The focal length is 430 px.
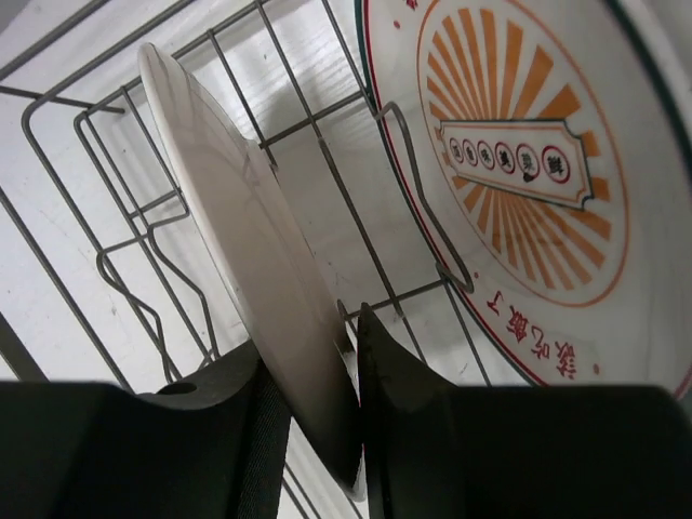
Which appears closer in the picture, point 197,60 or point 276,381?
point 276,381

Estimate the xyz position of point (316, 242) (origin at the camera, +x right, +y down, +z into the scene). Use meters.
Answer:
(-0.019, -0.015, 0.266)

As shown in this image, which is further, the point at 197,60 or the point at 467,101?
the point at 197,60

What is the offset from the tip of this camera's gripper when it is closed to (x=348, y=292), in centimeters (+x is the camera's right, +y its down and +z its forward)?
(0.8, 0.0, 12.4)

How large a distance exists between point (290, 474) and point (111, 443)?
326 mm

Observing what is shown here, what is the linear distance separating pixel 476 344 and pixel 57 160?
30.0cm

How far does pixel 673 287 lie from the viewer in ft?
0.308

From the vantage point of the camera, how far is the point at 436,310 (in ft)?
0.876

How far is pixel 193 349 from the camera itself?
0.309 meters

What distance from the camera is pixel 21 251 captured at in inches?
12.14

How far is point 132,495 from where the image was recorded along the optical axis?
1.63 inches

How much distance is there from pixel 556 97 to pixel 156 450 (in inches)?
4.39

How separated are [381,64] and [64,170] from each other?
0.225 metres

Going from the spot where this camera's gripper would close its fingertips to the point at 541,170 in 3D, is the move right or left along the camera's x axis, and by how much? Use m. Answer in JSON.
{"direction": "right", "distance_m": 0.064}

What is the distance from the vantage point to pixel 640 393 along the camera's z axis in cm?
3.4

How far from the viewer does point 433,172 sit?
20.7cm

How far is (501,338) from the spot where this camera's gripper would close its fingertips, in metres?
0.095

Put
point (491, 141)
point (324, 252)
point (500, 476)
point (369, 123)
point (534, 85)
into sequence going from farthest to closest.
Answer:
point (324, 252), point (369, 123), point (491, 141), point (534, 85), point (500, 476)

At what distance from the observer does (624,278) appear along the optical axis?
0.363 ft

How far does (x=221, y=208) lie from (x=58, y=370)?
342 mm

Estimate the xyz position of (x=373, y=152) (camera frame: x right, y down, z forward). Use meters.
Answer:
(0.016, -0.065, 0.243)

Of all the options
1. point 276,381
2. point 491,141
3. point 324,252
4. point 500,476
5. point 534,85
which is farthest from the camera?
point 324,252

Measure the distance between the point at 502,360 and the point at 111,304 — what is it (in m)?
0.276

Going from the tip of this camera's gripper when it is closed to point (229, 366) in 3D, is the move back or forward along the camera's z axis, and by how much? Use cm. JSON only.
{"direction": "back", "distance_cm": 6.0}

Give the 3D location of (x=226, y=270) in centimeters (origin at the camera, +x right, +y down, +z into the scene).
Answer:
(-2.3, 0.1, 8.0)

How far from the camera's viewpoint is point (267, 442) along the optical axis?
0.091 metres

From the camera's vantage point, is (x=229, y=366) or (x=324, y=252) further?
(x=324, y=252)
